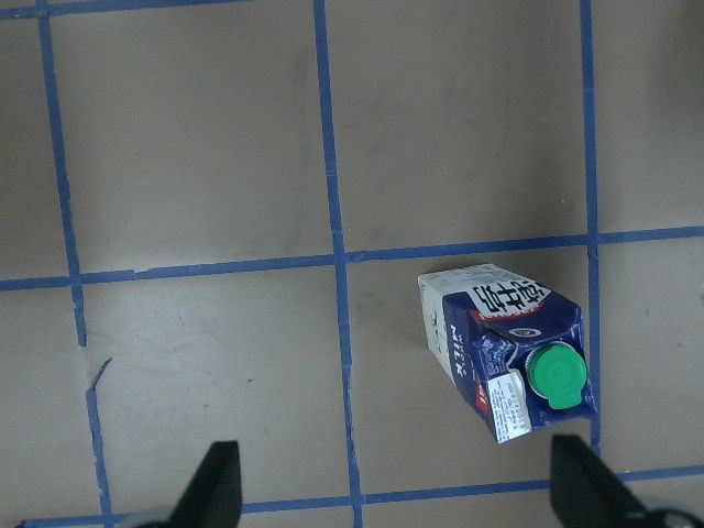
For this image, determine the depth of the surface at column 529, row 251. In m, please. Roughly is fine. Roughly 0.48m.
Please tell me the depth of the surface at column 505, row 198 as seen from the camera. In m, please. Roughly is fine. Roughly 0.47m.
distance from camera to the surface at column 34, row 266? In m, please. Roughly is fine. Roughly 0.47m.
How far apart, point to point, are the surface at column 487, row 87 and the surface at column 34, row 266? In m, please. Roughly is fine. Roughly 0.45m.
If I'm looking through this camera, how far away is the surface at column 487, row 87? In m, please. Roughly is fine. Roughly 0.46m.
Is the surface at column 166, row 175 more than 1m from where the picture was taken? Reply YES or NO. NO.
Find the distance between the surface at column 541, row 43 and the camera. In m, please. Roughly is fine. Roughly 0.46m.
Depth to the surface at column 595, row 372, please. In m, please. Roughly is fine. Roughly 0.49m.
